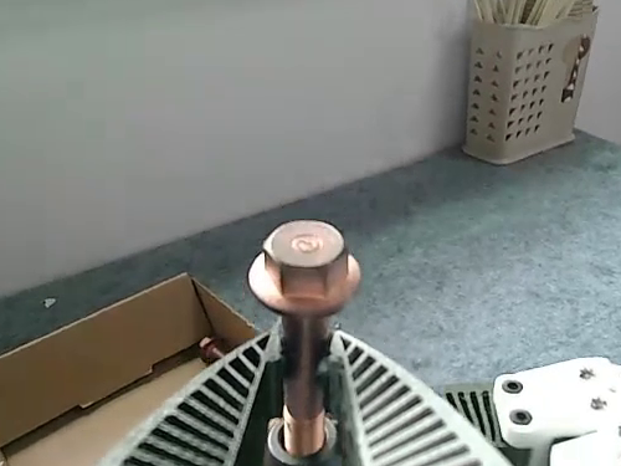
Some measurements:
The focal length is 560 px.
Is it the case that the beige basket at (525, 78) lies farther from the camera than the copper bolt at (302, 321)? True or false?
true
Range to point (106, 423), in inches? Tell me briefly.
Point (106, 423) lies at roughly 13.9 inches from the camera.
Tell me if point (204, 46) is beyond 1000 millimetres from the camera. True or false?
false
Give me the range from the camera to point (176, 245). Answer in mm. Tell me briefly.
Point (176, 245) is at a depth of 544 millimetres.
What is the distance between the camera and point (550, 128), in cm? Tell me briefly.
The depth of point (550, 128) is 70.2 centimetres.
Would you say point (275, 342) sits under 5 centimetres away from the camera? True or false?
false
